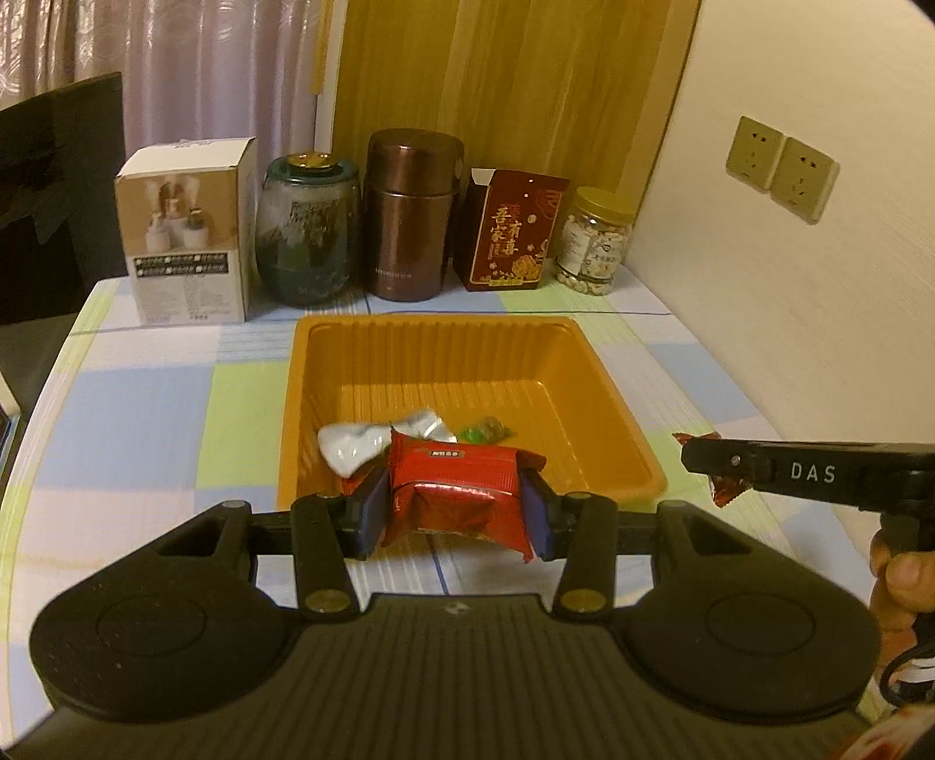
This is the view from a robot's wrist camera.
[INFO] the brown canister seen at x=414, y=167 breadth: 0.103 metres
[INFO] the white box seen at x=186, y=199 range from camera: 0.333 metres
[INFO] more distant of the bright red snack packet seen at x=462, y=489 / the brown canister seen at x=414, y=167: the brown canister
